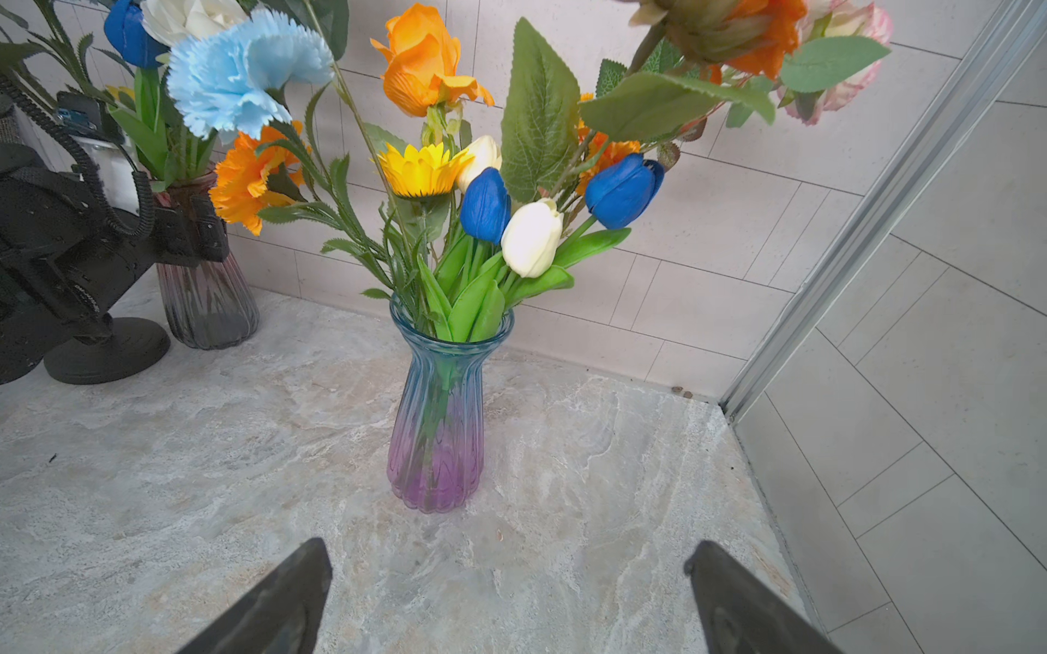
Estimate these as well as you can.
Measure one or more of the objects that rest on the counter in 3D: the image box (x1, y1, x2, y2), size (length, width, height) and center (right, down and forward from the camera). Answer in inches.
dark glass vase: [387, 296, 514, 513]; [3.7, 1.5, 8.1]; [-3.1, 3.9, 13.3] in

